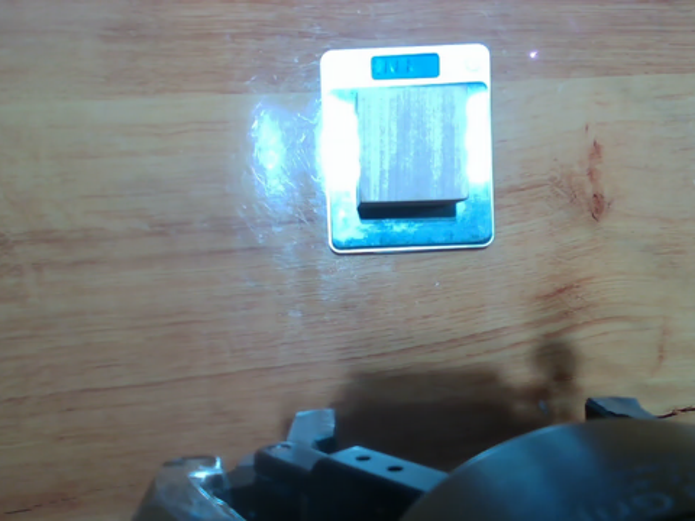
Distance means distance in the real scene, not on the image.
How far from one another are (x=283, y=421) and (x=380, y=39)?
25.6 centimetres

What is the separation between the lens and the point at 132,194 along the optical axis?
0.427m

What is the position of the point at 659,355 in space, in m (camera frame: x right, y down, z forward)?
(0.203, 0.062, 0.430)

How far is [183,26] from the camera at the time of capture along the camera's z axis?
1.391 feet

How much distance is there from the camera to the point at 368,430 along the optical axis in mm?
429

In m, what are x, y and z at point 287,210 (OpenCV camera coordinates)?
(-0.039, -0.033, 0.427)

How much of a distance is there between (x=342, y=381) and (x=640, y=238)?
0.215m

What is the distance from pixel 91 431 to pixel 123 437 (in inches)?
0.83

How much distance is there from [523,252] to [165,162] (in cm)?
24.0

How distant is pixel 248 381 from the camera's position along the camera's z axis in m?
0.428

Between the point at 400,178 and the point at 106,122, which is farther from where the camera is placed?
the point at 106,122

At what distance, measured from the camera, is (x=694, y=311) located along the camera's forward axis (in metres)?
0.430

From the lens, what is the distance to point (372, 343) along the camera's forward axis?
428 mm

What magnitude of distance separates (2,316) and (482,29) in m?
0.363

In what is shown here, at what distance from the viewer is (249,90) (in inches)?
16.74

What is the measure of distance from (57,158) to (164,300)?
0.377ft

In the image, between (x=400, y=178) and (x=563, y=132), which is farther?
(x=563, y=132)

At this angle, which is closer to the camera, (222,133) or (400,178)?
(400,178)

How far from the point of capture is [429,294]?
0.428 metres

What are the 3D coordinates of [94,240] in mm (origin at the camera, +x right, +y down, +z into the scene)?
(-165, -13, 427)

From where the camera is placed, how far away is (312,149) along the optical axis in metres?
0.426
